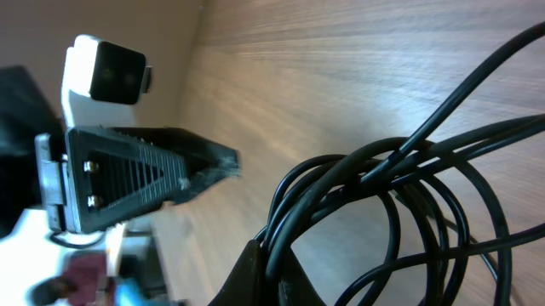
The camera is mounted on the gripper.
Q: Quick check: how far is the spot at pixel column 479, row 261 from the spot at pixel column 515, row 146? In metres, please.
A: Approximately 0.068 metres
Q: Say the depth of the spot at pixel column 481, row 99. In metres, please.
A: Approximately 0.167 metres
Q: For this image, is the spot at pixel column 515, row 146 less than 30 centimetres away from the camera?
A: Yes
